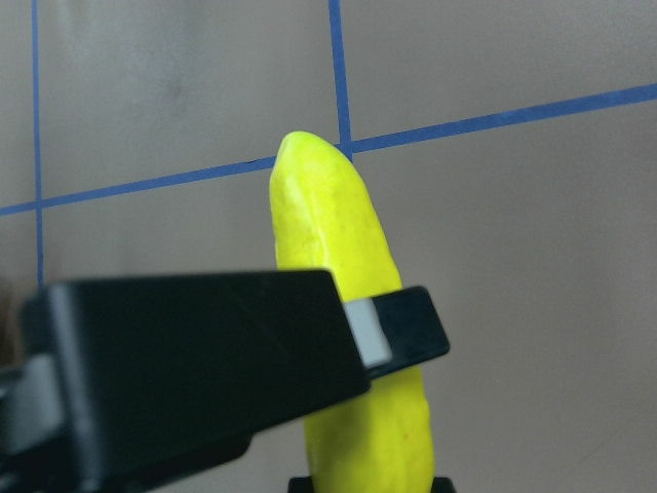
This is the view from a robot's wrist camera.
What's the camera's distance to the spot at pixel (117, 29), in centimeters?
51 centimeters
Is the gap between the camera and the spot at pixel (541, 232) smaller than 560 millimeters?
Yes
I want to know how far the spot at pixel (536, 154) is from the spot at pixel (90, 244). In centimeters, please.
46 centimeters
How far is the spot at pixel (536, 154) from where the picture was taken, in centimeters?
33 centimeters
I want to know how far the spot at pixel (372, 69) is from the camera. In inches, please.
15 inches
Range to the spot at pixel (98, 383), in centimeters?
6 centimeters
